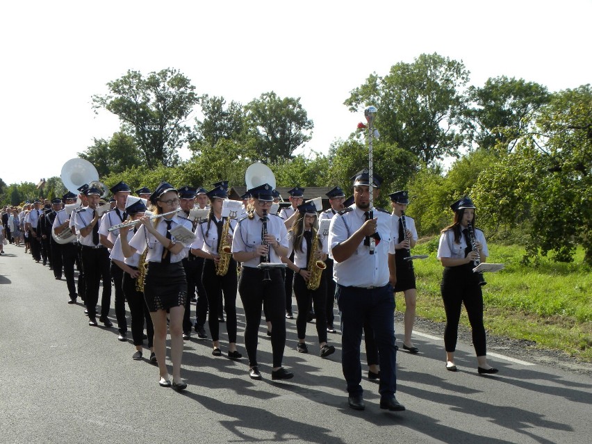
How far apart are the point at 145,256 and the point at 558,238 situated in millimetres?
11162

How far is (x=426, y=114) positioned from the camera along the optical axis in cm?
7088

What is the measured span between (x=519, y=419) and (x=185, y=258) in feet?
18.6

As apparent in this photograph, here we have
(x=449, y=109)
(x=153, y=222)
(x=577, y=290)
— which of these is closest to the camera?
(x=153, y=222)

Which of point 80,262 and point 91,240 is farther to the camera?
point 80,262

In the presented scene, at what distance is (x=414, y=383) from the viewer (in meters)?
7.09

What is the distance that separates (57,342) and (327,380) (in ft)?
13.8

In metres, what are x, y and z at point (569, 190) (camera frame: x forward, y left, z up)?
(14.77, -6.12, 0.72)

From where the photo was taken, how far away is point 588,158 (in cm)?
1511

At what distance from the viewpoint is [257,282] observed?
289 inches

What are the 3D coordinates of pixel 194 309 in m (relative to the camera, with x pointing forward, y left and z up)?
(12.94, 2.00, -1.72)

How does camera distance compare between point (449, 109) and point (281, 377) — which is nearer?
point (281, 377)

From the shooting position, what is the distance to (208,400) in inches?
255

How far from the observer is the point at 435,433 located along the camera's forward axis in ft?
17.8

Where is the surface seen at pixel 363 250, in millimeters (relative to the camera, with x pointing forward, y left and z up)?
(6172, -627, -267)

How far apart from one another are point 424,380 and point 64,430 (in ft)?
12.3

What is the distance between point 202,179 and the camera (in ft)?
133

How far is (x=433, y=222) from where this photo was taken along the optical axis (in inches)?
1192

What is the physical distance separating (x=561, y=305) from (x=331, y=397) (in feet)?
20.9

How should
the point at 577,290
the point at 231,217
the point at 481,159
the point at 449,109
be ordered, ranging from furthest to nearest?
the point at 449,109, the point at 481,159, the point at 577,290, the point at 231,217

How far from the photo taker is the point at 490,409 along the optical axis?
20.0 feet

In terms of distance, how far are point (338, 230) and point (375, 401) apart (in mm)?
1744

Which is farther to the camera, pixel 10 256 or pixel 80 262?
pixel 10 256
